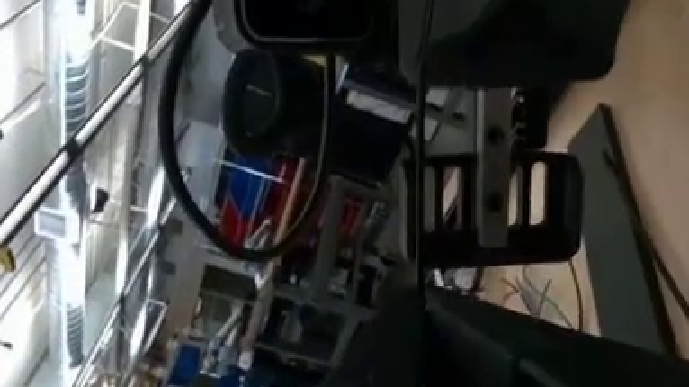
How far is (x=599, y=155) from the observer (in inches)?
17.30

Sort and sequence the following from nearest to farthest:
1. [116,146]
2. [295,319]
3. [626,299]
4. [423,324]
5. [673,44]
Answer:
[423,324], [626,299], [673,44], [295,319], [116,146]

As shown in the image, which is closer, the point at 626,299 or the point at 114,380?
the point at 626,299

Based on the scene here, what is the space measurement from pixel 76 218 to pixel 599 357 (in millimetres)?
5169

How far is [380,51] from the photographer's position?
0.620ft

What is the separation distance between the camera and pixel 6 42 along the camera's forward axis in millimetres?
3876

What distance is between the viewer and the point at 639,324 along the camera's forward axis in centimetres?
33.3

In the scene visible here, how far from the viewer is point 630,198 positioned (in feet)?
1.28

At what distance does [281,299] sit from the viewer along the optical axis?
3.80 m

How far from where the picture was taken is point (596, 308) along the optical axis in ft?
1.26

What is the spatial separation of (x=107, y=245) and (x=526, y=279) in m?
5.02

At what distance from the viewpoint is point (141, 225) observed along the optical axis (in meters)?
5.02

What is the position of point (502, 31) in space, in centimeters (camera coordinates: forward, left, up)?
(15.6, -4.3, 4.3)

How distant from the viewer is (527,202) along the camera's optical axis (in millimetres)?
190

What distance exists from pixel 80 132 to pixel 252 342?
2018 mm

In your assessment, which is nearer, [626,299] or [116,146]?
[626,299]

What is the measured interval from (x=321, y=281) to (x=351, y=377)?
3.79 metres

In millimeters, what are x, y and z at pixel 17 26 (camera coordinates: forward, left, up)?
(3924, 2125, 1087)

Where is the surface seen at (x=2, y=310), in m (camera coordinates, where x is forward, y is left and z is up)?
(4.552, 2.610, -0.898)

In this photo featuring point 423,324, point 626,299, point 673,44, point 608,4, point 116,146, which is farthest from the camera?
point 116,146

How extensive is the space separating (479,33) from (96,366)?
18.388 ft

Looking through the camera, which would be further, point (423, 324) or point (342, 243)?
point (342, 243)

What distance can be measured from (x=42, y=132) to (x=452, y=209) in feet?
15.84
